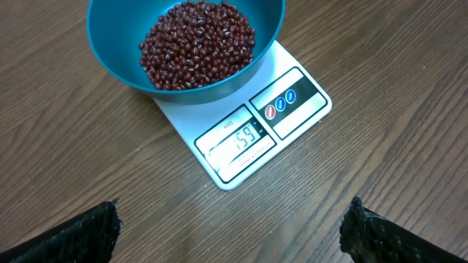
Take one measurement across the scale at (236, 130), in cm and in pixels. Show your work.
Real size ≈ 15.2 cm
Edges: (189, 148), (300, 64)
Size in pixels = sqrt((300 - 189)^2 + (148 - 64)^2) = 139 px
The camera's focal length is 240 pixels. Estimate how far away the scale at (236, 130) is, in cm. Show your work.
Depth = focal length * real size / size in pixels = 240 * 15.2 / 139 = 26.2 cm
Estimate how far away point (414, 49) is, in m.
0.285
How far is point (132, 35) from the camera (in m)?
0.246
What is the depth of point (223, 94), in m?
0.208
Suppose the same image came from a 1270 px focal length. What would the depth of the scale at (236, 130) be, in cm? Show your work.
Depth = focal length * real size / size in pixels = 1270 * 15.2 / 139 = 138.9 cm
